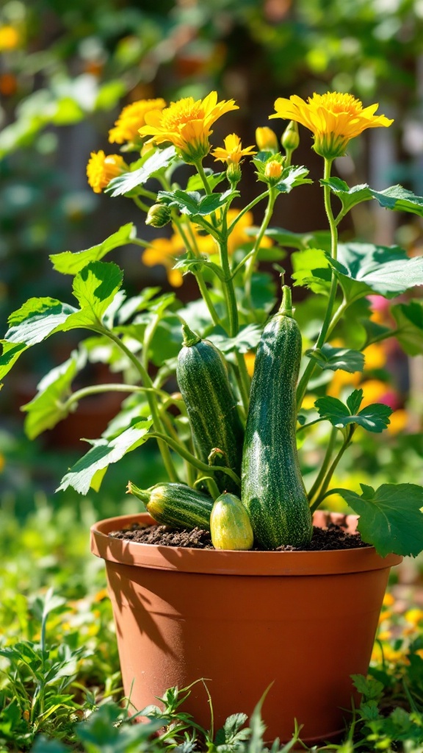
the pot rim depth value = 104.9 cm
distance the pot rim at (227, 556) to the green zucchini at (275, 439) = 12.8 cm
measured depth of the green zucchini at (275, 439) = 111.5 cm
distance between the yellow flower at (331, 119) and the terracotta pot at (244, 626) = 46.2 cm
farthest of the point at (393, 498) and the point at (260, 295) = the point at (260, 295)
depth at the terracotta pot at (244, 626) = 106.7 cm
